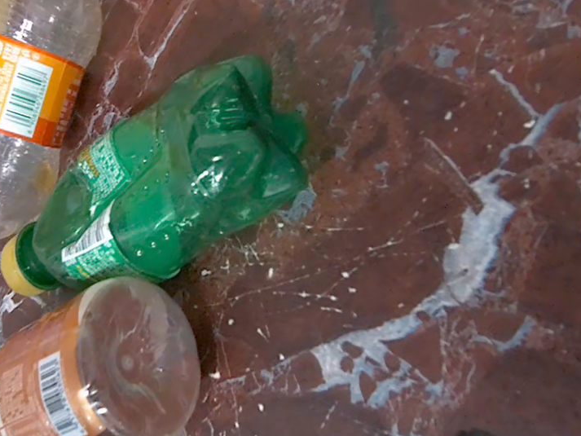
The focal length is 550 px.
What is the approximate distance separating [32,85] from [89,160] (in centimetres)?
4.5

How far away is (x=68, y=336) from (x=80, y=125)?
13.3 centimetres

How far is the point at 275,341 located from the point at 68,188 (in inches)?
4.42

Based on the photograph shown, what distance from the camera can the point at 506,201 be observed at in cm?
19.0

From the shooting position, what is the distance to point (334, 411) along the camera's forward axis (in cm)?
20.9

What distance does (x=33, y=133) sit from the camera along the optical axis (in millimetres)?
240

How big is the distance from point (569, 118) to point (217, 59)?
134 millimetres

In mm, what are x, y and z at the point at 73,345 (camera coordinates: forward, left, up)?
(179, 73, -39)

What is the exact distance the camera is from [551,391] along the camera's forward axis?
0.183 meters

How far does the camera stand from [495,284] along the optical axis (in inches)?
7.48

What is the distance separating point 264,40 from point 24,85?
0.112 meters

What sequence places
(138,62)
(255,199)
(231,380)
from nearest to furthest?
1. (255,199)
2. (231,380)
3. (138,62)

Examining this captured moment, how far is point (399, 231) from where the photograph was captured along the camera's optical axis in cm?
20.4

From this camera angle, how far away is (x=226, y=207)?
0.190 meters

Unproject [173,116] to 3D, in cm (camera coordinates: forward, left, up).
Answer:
(18.5, 4.1, 3.3)

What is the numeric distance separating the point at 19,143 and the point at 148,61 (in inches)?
2.88

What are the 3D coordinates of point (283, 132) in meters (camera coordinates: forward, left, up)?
(0.208, 0.004, 0.030)

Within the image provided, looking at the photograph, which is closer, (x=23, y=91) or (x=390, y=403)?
(x=390, y=403)

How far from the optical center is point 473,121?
7.70 inches

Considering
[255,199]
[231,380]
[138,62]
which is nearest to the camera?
[255,199]

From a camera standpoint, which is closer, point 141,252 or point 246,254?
point 141,252

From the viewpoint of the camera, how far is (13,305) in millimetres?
289

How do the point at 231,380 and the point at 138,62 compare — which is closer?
the point at 231,380
